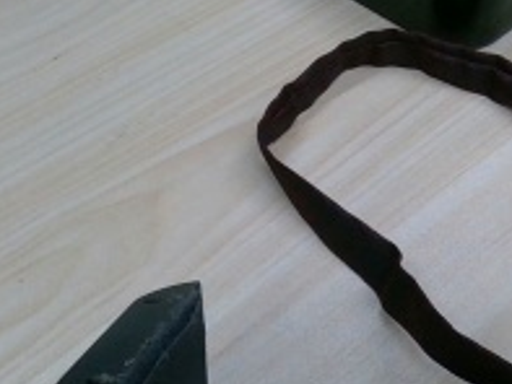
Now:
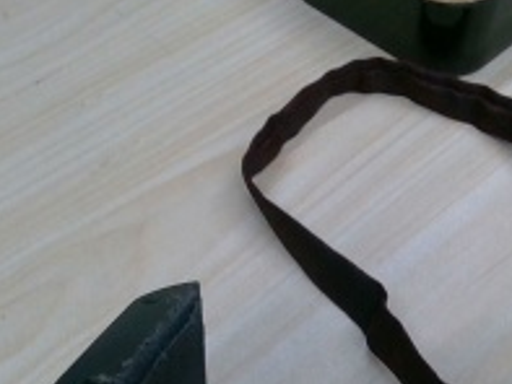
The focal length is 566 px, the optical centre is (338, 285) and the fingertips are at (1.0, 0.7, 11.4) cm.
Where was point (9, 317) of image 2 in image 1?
[26, 281]
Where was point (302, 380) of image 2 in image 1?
[316, 340]
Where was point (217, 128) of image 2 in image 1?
[232, 100]
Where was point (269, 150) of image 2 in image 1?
[284, 119]
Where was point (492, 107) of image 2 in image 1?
[506, 77]
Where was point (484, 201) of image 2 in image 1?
[498, 168]
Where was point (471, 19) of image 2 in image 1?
out of view
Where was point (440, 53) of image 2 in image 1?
[454, 26]
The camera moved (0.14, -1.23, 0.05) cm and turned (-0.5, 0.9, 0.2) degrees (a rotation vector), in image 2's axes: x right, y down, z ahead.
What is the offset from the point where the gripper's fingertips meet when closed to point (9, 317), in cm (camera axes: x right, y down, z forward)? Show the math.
Same point in image 1: (26, 281)
Lens distortion: small
With the camera's turn undone = (26, 281) rotated by (0.5, -0.9, -0.2) degrees = (14, 277)
Shift in y = 277 - 317 = -40 px
Pixels from centre = 277 - 285 = -8 px
Depth = (focal length * move down - pixels from centre * move ahead) / shift = (566 * (-1.23) - (-8) * 0.05) / (-40) = (-696.18 - (-0.4)) / (-40) = -695.78 / (-40) = 17.4 cm
Right of the camera = (x - centre x) * depth / focal length = (9 - 338) * 17.4 / 566 = -10.1 cm
Down from the camera = (y - centre y) * depth / focal length = (317 - 285) * 17.4 / 566 = 1.0 cm
From the fingertips = (right, down, depth) - fingertips = (-10.1, 1.0, 17.4) - (1.0, 0.7, 11.4) = (-11.1, 0.3, 6.0) cm
Between the fingers? no
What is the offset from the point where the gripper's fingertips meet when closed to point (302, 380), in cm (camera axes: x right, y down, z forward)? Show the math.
Same point in image 1: (316, 340)
Lens distortion: small
With the camera's turn undone = (316, 340) rotated by (0.5, -0.9, -0.2) degrees = (307, 335)
Shift in y = 335 - 380 = -45 px
Pixels from centre = 335 - 285 = 50 px
Depth = (focal length * move down - pixels from centre * move ahead) / shift = (566 * (-1.23) - 50 * 0.05) / (-45) = (-696.18 - 2.5) / (-45) = -698.68 / (-45) = 15.5 cm
Right of the camera = (x - centre x) * depth / focal length = (302 - 338) * 15.5 / 566 = -1.0 cm
Down from the camera = (y - centre y) * depth / focal length = (380 - 285) * 15.5 / 566 = 2.6 cm
From the fingertips = (right, down, depth) - fingertips = (-1.0, 2.6, 15.5) - (1.0, 0.7, 11.4) = (-2.0, 1.9, 4.1) cm
Between the fingers? no
